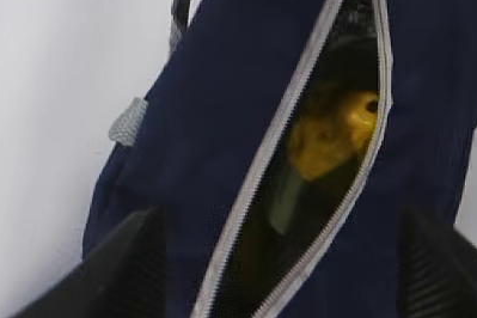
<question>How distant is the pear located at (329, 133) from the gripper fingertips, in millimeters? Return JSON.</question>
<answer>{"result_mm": 186}</answer>
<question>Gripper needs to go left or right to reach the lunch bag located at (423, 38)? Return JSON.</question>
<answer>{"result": "right"}</answer>
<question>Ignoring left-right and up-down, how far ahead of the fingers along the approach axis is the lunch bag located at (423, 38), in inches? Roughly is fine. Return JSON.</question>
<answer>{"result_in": 5}</answer>
